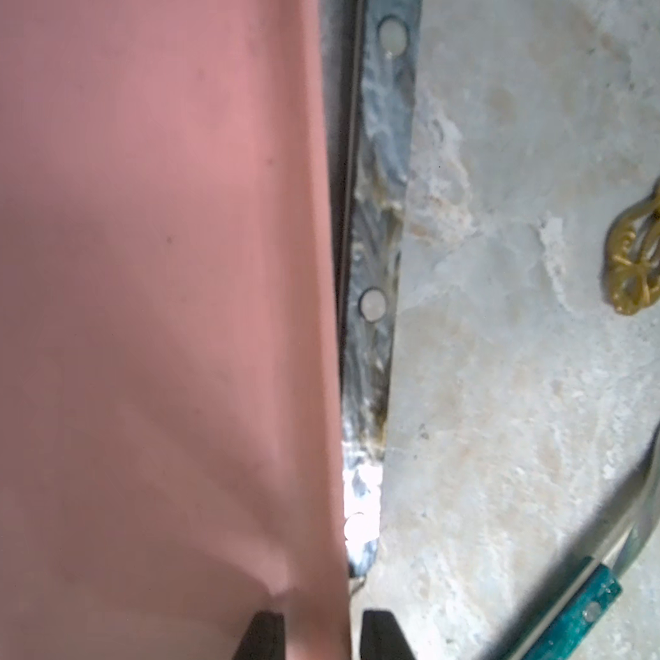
To center the gripper's aim on the pink tray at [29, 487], which vertical direction in the camera picture? up
sideways move needed to align with the pink tray? Give it in cm. 5.6 centimetres to the left
